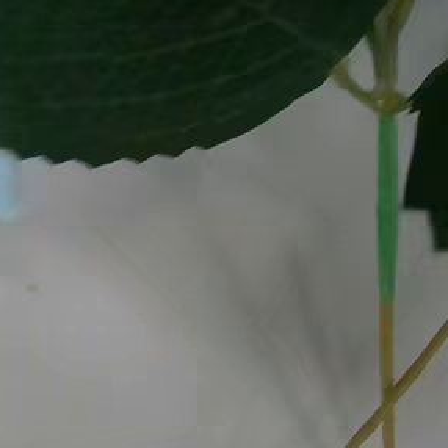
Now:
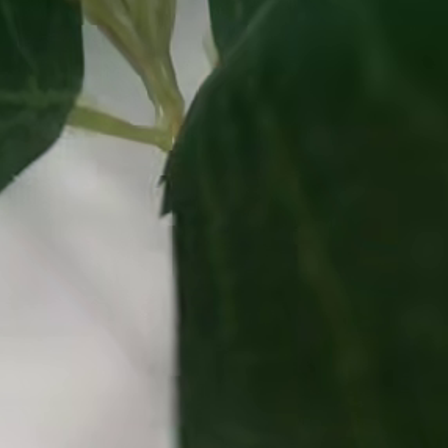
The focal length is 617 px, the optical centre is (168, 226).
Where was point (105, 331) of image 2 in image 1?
[217, 255]
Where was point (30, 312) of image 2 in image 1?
[159, 234]
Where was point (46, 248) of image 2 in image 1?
[181, 182]
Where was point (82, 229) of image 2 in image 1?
[211, 169]
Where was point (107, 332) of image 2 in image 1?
[218, 257]
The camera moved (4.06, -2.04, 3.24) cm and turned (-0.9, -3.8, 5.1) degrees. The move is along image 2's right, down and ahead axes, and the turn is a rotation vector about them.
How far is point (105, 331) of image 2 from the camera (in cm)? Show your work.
Same point in image 1: (217, 255)
Lens distortion: small
With the camera's turn undone = (217, 255) rotated by (0.9, 3.8, -5.1) degrees = (260, 239)
Disparity in x = 260 − 105 = 155 px
Pixels from centre = 260 − 168 = 92 px
Depth = (focal length × move right − pixels from centre × move ahead) ÷ disparity = (617 × 4.06 − 92 × 3.24) ÷ 155 = (2505.02 − 298.08) ÷ 155 = 2206.94 ÷ 155 = 14.2 cm
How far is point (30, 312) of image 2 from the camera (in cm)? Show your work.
Same point in image 1: (159, 234)
Lens distortion: small
With the camera's turn undone = (159, 234) rotated by (0.9, 3.8, -5.1) degrees = (200, 223)
Disparity in x = 200 − 30 = 170 px
Pixels from centre = 200 − 168 = 32 px
Depth = (focal length × move right − pixels from centre × move ahead) ÷ disparity = (617 × 4.06 − 32 × 3.24) ÷ 170 = (2505.02 − 103.68) ÷ 170 = 2401.34 ÷ 170 = 14.1 cm
